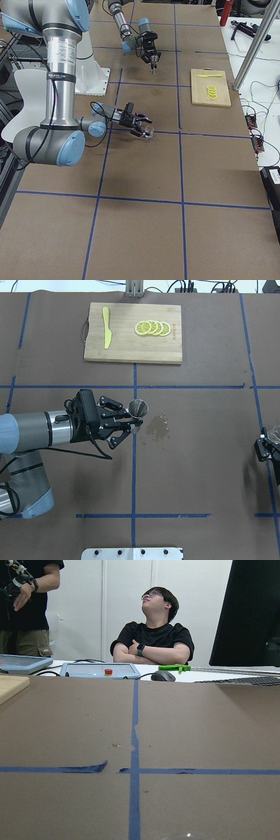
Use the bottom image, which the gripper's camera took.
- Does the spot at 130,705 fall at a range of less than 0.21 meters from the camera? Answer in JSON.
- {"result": false}
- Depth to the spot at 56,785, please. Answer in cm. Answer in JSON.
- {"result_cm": 29}
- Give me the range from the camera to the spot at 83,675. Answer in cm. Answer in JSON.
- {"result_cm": 98}
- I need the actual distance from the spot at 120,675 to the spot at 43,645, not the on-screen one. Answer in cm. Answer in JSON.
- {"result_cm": 88}
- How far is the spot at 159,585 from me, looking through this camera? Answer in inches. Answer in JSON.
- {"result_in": 93}
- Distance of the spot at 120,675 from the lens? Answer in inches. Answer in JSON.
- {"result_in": 40}
